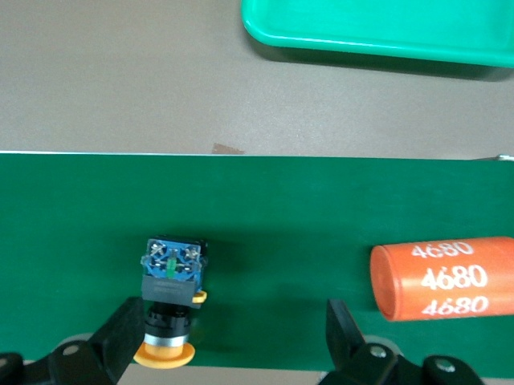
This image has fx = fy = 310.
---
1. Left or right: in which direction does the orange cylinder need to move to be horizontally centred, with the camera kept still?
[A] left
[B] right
[A] left
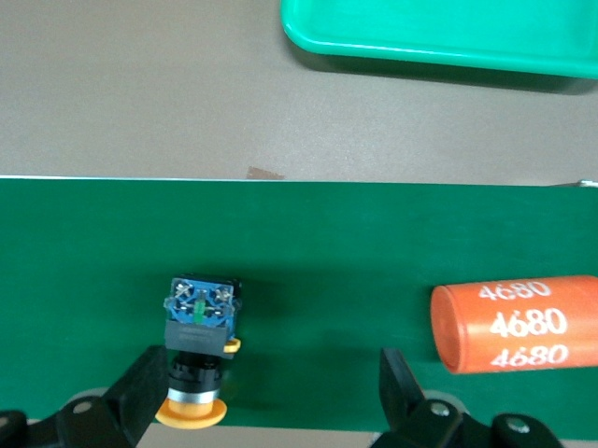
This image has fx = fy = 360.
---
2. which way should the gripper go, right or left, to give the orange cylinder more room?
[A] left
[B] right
[A] left
